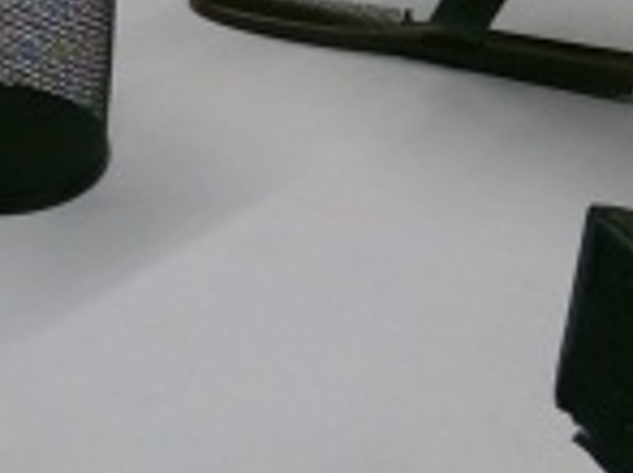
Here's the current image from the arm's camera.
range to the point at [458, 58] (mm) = 450
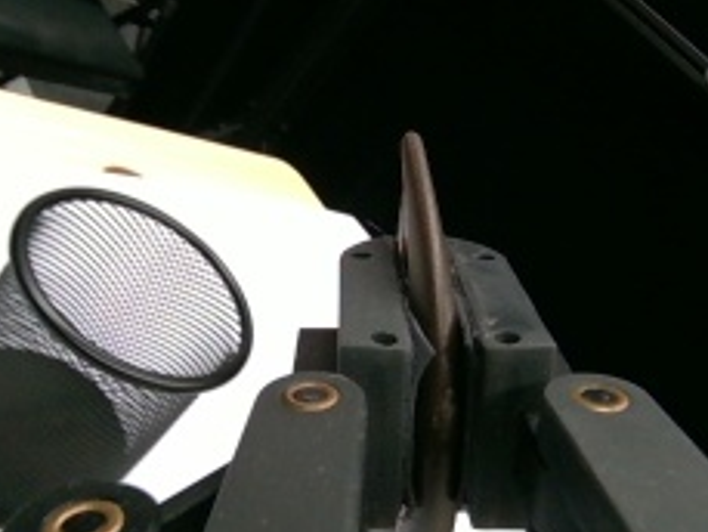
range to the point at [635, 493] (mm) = 59
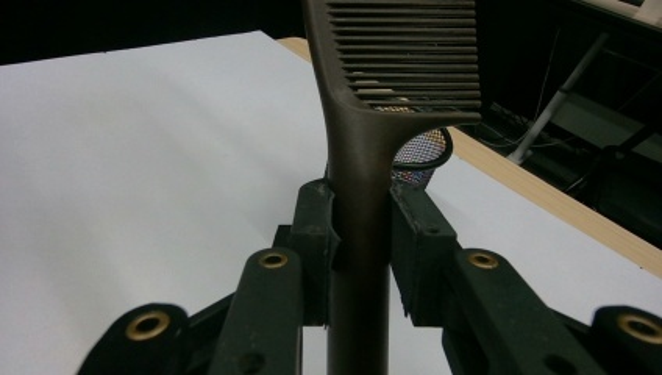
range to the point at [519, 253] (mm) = 314
